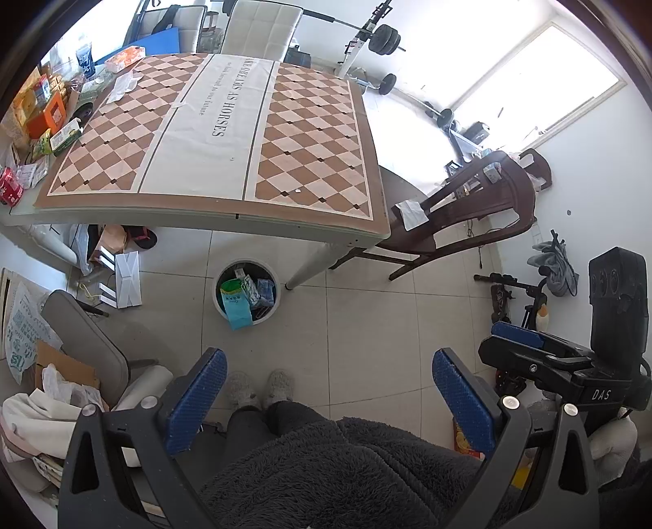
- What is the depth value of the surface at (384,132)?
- 186.7 cm
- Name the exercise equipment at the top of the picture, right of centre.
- Barbells with weight plates
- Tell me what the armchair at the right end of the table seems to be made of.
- It seems to be made of dark brown wood.
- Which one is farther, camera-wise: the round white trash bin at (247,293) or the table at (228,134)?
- The round white trash bin
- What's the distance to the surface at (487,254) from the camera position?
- 189.3 cm
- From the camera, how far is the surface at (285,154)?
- 47.7 cm
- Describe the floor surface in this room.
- Pale, shiny square tiles
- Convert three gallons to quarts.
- Three gallons is 12 quarts.
